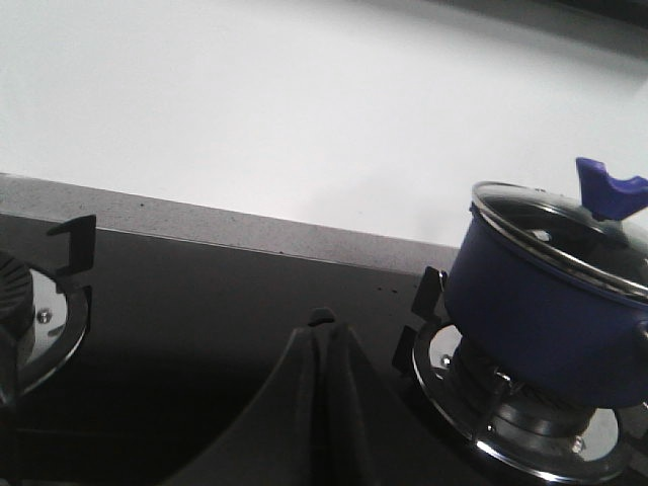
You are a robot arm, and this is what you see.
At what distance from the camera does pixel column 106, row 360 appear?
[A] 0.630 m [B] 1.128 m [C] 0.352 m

C

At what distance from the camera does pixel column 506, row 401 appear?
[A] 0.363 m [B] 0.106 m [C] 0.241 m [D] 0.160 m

A

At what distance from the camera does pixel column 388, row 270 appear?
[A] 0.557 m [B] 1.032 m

A

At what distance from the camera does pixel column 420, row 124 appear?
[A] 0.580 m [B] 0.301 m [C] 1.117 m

A

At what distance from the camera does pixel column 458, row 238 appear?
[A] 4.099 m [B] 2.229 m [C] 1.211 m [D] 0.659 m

D

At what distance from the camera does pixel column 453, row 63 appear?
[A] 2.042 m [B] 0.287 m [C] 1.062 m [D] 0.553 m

D

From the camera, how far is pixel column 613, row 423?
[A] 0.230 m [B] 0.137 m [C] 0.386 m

C

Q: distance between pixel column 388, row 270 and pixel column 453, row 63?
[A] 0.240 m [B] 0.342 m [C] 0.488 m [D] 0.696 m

A

